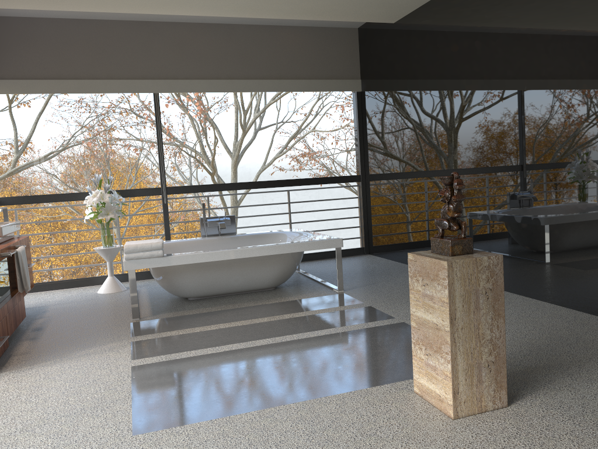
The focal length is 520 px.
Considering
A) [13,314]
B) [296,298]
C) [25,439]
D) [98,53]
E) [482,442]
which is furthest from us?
[98,53]

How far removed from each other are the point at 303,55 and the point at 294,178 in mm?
2316

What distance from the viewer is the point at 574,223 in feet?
12.3

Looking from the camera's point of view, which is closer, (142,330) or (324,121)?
(142,330)

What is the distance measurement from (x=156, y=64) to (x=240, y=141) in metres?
13.0

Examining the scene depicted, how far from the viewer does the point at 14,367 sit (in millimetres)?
3306

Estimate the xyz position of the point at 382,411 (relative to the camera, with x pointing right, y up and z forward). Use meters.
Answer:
(0.38, -0.88, 2.37)

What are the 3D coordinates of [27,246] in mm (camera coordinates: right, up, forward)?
(-2493, -249, 4760)

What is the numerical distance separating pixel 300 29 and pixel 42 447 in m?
5.60

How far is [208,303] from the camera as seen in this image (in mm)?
4758

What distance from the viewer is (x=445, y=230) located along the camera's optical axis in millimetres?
5288

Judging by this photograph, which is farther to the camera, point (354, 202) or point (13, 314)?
point (354, 202)

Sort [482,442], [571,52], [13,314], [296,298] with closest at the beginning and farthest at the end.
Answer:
1. [482,442]
2. [571,52]
3. [13,314]
4. [296,298]

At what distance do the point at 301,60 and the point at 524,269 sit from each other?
3.82 m

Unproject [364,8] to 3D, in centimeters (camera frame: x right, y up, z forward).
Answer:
(68, 217, 533)

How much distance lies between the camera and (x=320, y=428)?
226 centimetres

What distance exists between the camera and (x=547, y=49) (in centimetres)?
384

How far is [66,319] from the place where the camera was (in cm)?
447

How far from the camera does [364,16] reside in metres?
5.61

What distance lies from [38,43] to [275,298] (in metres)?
3.82

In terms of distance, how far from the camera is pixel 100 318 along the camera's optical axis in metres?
4.44

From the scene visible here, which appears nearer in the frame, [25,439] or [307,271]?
[25,439]

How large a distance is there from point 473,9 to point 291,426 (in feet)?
12.9
